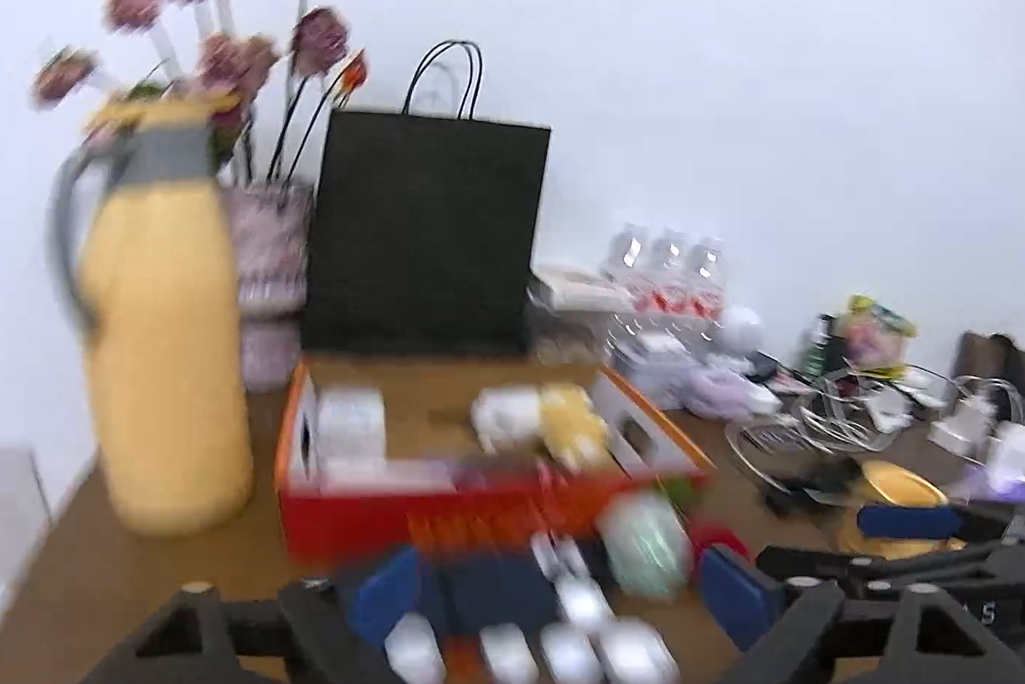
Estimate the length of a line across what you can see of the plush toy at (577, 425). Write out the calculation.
Physical span ~ 6.1 cm
Opposite edges: (540, 431), (604, 422)
Span in the image = sqrt((604 - 540)**2 + (431 - 422)**2) = 65 px
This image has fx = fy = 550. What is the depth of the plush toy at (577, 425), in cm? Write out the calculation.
Depth = focal length * physical span / span in the image = 550 * 6.1 / 65 = 51.6 cm
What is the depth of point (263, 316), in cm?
54.2
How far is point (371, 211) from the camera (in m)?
0.534
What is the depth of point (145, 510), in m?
0.326
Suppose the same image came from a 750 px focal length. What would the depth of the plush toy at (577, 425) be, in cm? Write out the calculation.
Depth = focal length * physical span / span in the image = 750 * 6.1 / 65 = 70.4 cm
